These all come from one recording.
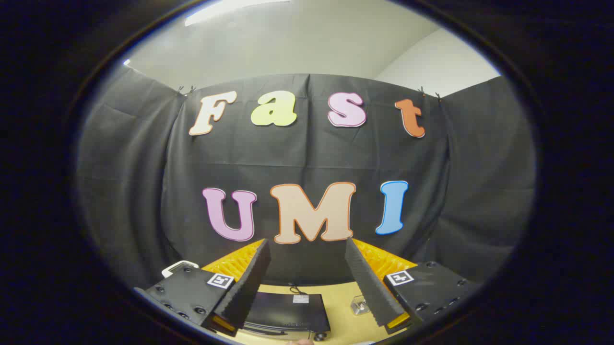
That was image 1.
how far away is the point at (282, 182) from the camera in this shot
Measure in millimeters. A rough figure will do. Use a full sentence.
The distance between the lens and the point at (282, 182) is 659 mm.

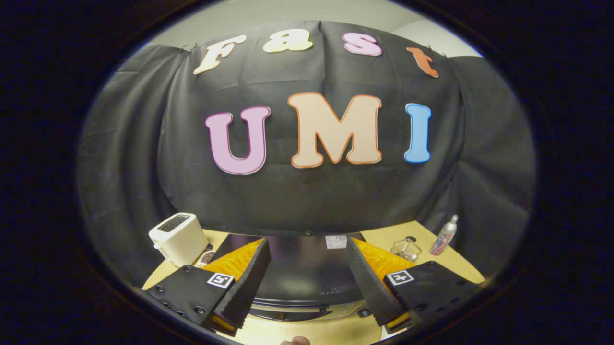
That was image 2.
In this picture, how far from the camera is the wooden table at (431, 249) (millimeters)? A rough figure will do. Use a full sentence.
From the lens, the wooden table at (431, 249) is about 411 mm away.

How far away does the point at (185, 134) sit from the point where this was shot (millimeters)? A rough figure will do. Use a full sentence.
The camera sees the point at (185, 134) at a depth of 541 mm.

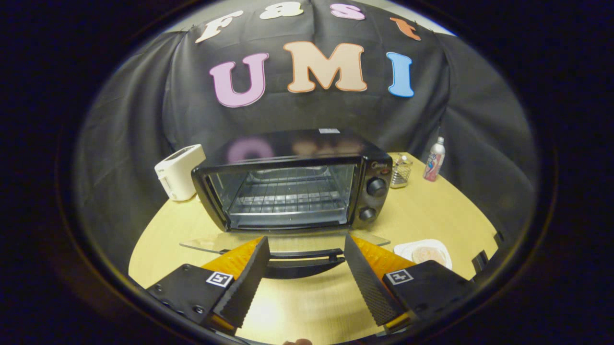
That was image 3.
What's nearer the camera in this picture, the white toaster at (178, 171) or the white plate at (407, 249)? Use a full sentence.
Of the white plate at (407, 249) and the white toaster at (178, 171), the one nearer the lens is the white plate.

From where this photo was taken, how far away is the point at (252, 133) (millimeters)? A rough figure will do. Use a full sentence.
The camera sees the point at (252, 133) at a depth of 683 mm.

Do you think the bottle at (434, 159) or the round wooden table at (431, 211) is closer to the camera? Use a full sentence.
Between the bottle at (434, 159) and the round wooden table at (431, 211), the one closer to the camera is the round wooden table.

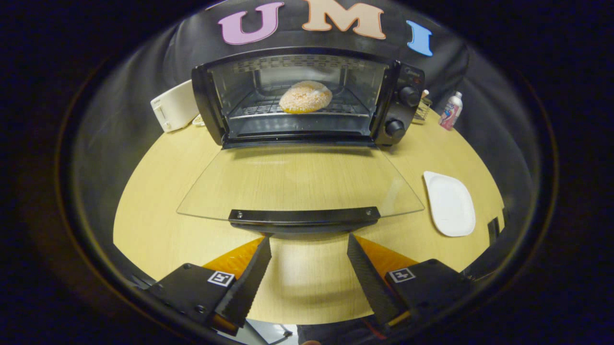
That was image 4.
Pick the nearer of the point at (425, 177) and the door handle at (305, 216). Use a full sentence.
Out of the point at (425, 177) and the door handle at (305, 216), closest to the camera is the door handle at (305, 216).

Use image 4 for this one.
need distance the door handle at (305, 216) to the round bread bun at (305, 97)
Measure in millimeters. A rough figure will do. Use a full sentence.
The distance of the door handle at (305, 216) from the round bread bun at (305, 97) is about 175 mm.

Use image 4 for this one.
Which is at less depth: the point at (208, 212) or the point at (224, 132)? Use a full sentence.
Between the point at (208, 212) and the point at (224, 132), the one that comes first in depth is the point at (208, 212).

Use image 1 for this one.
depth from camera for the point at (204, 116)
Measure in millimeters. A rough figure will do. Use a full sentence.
The camera's distance to the point at (204, 116) comes out to 668 mm.

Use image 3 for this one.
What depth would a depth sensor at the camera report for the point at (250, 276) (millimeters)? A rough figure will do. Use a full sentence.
The distance between the lens and the point at (250, 276) is 79 mm.

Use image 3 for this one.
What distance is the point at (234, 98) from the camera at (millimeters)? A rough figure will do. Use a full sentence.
The point at (234, 98) lies at roughly 570 mm from the camera.

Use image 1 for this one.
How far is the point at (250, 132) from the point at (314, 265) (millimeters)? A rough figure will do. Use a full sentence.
As the crow flies, the point at (250, 132) to the point at (314, 265) is 799 mm.

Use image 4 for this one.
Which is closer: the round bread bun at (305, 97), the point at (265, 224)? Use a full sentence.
Of the two, the round bread bun at (305, 97) and the point at (265, 224), the one nearest the camera is the point at (265, 224).

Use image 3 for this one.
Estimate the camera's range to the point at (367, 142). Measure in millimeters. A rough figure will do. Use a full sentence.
The point at (367, 142) sits 298 mm from the camera.

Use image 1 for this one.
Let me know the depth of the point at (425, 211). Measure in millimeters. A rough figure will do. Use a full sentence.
Along the camera's viewing axis, the point at (425, 211) is 674 mm out.

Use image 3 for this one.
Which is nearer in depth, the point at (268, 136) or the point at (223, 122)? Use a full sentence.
The point at (268, 136) and the point at (223, 122) differ in depth, and the closer of them is the point at (268, 136).

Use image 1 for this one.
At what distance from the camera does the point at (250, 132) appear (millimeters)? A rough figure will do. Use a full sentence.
The distance between the lens and the point at (250, 132) is 667 mm.

